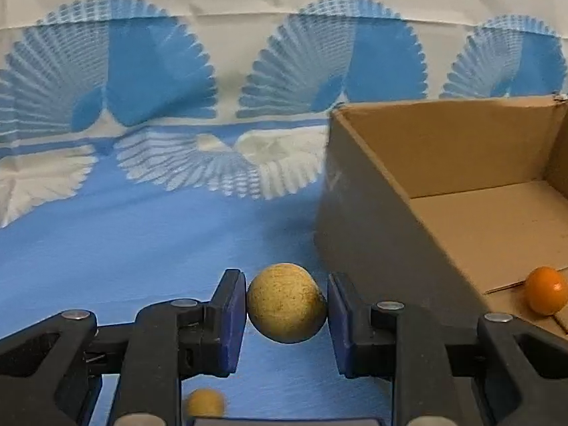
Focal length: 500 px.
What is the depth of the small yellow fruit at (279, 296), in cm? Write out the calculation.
True span ≈ 2.4 cm
Edges: (262, 271), (307, 338)
Span in the image = √((307 - 262)² + (338 - 271)²) = 81 px
Distance = focal length · true span / span in the image = 500 · 2.4 / 81 = 14.8 cm
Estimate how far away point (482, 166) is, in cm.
48.2
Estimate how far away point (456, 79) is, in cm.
70.5
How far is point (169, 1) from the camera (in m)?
0.534
